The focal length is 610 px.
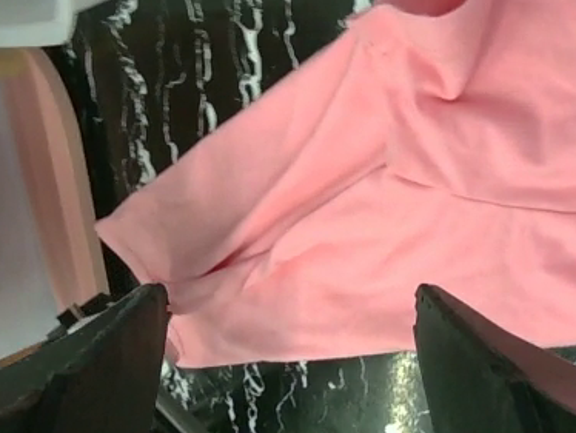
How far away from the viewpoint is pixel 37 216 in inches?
29.83

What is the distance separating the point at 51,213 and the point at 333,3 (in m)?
0.51

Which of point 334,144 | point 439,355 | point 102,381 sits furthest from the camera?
point 334,144

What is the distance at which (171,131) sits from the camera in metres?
0.49

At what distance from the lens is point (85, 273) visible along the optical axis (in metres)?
0.69

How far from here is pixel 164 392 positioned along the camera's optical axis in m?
0.72

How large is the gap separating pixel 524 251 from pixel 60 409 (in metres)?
0.22

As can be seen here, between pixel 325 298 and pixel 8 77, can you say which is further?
pixel 8 77

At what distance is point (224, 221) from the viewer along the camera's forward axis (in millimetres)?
437

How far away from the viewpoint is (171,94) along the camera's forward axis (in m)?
0.47

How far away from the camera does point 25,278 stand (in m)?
0.82

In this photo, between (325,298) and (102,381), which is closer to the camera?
(102,381)

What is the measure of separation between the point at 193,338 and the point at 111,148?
204 mm

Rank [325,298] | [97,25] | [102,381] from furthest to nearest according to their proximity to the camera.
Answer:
[97,25]
[325,298]
[102,381]

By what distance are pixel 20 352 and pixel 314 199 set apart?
66.2 centimetres

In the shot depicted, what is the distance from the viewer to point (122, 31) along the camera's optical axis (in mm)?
495

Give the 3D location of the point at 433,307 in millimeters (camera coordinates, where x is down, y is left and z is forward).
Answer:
(19, -30, 125)

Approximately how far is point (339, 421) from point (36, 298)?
22.11 inches

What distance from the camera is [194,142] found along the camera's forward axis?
0.47 metres

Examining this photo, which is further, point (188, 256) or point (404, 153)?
point (188, 256)

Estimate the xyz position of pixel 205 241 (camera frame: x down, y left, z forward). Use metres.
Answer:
(0.019, 0.063, 0.466)

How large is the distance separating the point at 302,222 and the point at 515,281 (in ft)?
0.45

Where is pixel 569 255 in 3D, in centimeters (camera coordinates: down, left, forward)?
(1.6, -11.5, 24.5)
